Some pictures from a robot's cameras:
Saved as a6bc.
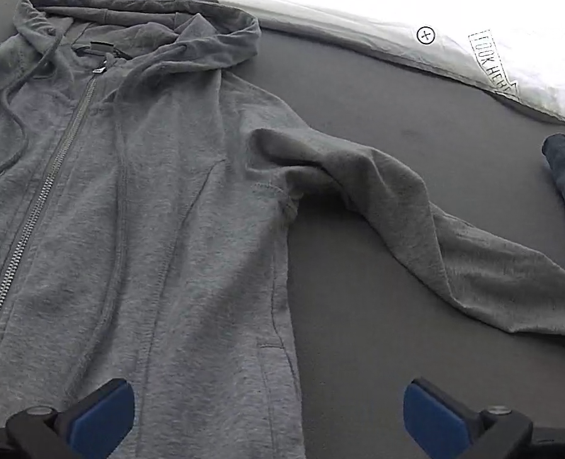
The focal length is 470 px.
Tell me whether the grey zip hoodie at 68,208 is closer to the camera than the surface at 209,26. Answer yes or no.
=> Yes
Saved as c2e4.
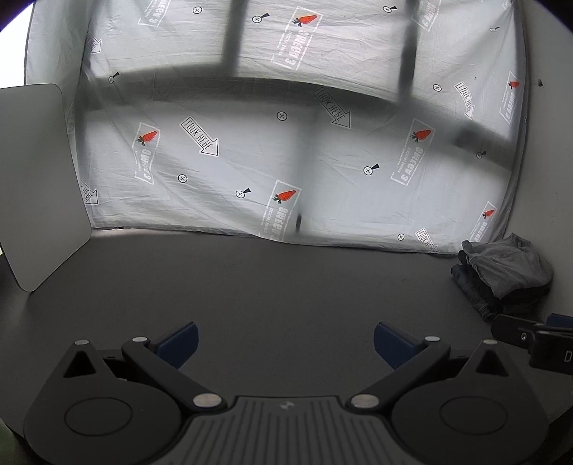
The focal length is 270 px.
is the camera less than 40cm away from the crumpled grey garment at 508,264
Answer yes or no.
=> No
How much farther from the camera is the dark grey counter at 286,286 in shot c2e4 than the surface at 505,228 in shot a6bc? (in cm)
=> 23.5cm
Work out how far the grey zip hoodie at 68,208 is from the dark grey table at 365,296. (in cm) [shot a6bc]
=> 20.8cm
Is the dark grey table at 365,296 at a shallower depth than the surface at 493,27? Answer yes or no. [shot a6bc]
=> Yes
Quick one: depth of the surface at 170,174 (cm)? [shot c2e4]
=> 76.6cm
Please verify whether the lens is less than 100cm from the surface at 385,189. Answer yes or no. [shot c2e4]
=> Yes
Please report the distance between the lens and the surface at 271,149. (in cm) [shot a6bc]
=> 34.4cm
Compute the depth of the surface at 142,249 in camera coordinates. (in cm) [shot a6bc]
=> 27.8cm
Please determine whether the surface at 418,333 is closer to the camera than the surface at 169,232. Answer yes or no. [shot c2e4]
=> Yes
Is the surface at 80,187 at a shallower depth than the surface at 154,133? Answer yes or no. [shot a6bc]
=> Yes
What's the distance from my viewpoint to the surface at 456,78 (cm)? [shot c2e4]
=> 60.2cm
